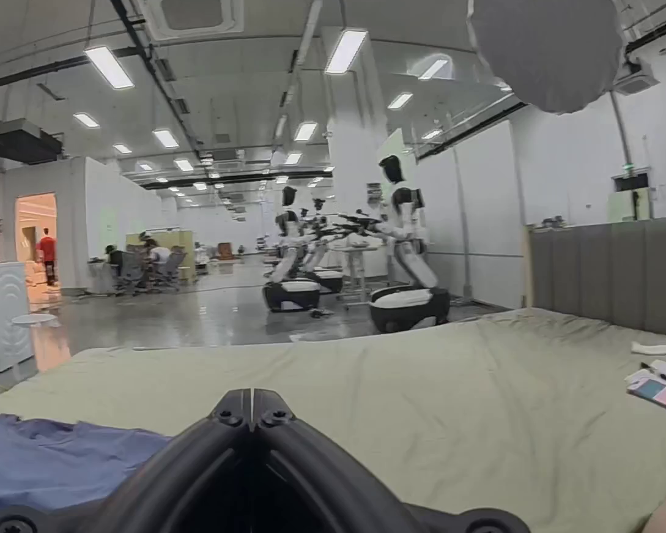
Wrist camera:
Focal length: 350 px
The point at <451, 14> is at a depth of 19.0 ft.
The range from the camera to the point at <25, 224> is 19.3 ft.
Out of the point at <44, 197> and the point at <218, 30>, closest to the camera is the point at <218, 30>.
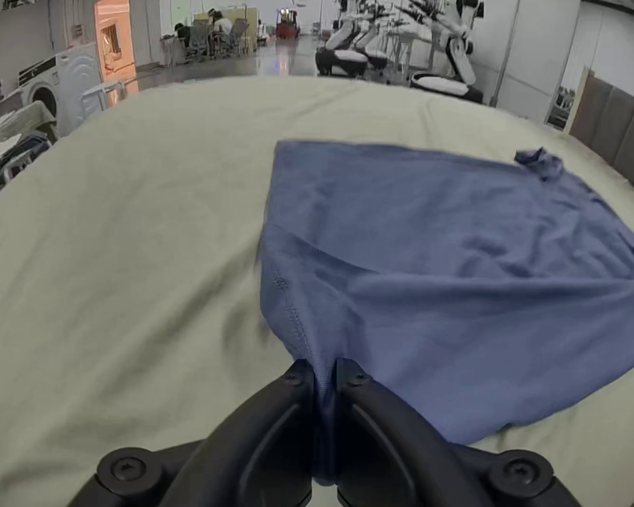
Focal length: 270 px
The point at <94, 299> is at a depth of 0.6 ft.
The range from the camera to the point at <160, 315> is 0.6 ft.
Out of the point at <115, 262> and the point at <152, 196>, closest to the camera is the point at <115, 262>.
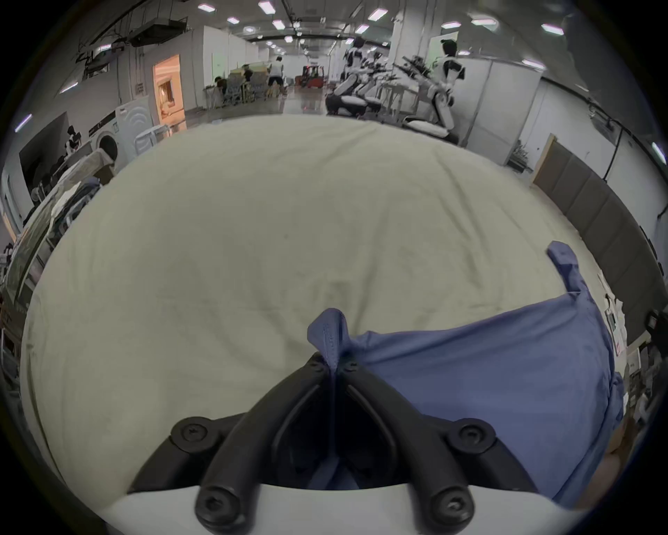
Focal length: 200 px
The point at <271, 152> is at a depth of 1.0 ft.
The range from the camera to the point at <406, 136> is 1.8 ft.
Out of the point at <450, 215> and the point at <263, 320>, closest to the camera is the point at <263, 320>.
